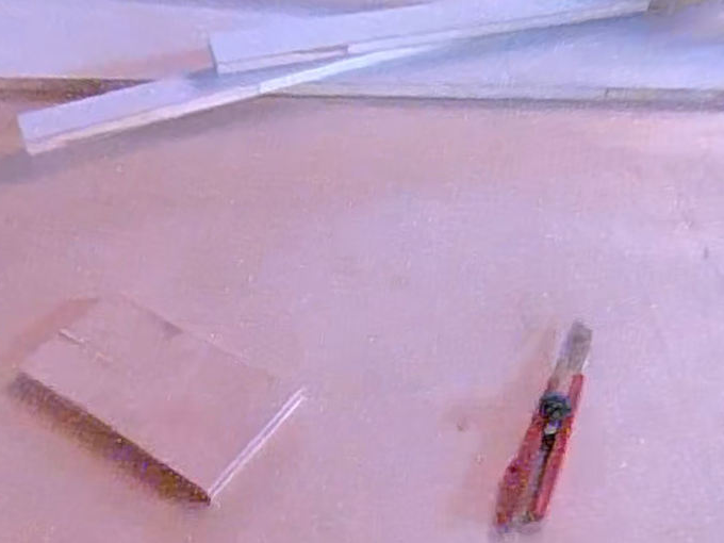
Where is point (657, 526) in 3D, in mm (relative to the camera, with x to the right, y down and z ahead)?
(183, 158, 470)

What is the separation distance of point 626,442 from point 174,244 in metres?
0.43

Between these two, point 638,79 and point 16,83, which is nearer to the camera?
point 638,79

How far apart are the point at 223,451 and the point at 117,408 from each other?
89 millimetres

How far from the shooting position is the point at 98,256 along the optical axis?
68.8cm

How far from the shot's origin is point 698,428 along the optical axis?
0.52 meters

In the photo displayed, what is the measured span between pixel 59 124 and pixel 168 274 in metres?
0.25

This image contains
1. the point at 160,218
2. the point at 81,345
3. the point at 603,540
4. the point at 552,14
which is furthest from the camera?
the point at 552,14

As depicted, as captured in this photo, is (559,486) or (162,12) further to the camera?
(162,12)

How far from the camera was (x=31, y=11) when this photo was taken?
1036 millimetres

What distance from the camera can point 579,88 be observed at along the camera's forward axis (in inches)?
31.40

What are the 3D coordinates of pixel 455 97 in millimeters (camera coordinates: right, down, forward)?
(101, -188, 813)

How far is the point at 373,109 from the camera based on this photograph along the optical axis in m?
0.82

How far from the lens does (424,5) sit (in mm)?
881

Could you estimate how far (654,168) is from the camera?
69.9 centimetres

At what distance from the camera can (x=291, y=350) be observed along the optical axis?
0.58 metres

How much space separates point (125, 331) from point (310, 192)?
0.798 ft

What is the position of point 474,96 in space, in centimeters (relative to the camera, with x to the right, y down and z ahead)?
(12.1, -18.9, 81.3)

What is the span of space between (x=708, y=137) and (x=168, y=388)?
1.830ft

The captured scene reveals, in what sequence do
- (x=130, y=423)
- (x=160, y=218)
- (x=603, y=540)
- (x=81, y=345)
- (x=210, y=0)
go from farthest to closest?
(x=210, y=0), (x=160, y=218), (x=81, y=345), (x=130, y=423), (x=603, y=540)

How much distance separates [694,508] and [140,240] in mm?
521

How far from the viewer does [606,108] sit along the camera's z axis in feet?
2.54
